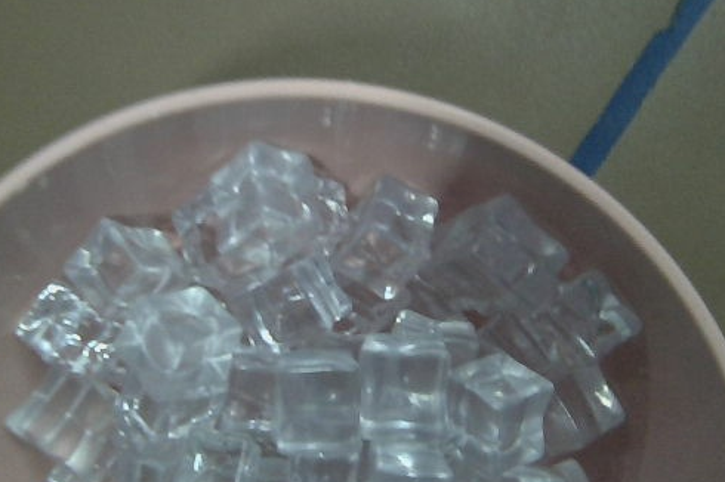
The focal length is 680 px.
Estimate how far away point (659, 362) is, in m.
0.16
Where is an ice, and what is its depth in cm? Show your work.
Location: (404, 371)
Edge pixels: (404, 337), (404, 438)
Apparent span = 438 - 337 = 101 px
Physical span: about 2.6 cm
Distance = focal length * physical span / apparent span = 680 * 2.6 / 101 = 17.5 cm
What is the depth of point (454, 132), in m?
0.14
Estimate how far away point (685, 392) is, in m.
0.16
